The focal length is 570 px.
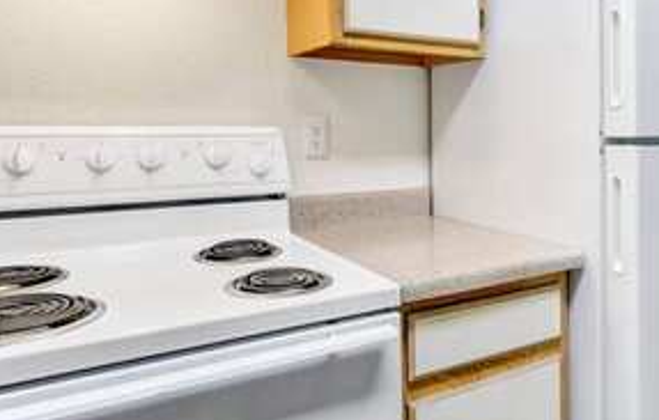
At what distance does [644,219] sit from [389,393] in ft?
2.09

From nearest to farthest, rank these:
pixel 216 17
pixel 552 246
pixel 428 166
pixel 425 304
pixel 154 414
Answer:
pixel 154 414, pixel 425 304, pixel 552 246, pixel 216 17, pixel 428 166

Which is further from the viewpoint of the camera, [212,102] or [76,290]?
[212,102]

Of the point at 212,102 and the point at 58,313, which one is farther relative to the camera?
the point at 212,102

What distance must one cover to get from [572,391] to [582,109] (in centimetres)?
67

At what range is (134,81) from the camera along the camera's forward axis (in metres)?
1.51

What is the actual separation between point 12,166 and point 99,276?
33 centimetres

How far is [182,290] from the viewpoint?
107 centimetres

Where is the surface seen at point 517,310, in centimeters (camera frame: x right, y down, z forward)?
(42, 22, 122)

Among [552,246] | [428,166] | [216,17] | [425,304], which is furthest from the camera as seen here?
[428,166]

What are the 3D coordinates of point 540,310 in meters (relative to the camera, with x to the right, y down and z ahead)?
(0.48, 0.22, 1.25)

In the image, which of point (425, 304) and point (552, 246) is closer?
point (425, 304)

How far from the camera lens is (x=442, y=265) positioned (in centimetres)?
119

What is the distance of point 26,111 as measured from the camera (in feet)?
4.68

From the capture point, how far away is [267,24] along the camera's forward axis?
63.5 inches

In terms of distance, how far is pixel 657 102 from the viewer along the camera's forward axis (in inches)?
44.4

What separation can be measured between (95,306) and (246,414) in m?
0.29

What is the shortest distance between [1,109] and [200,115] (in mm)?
433

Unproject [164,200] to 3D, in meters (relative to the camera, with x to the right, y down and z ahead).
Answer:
(-0.38, -0.03, 1.45)

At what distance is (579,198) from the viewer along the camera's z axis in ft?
4.13

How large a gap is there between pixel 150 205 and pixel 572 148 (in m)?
1.01

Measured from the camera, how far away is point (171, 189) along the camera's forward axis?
57.1 inches

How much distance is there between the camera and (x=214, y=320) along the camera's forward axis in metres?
0.90
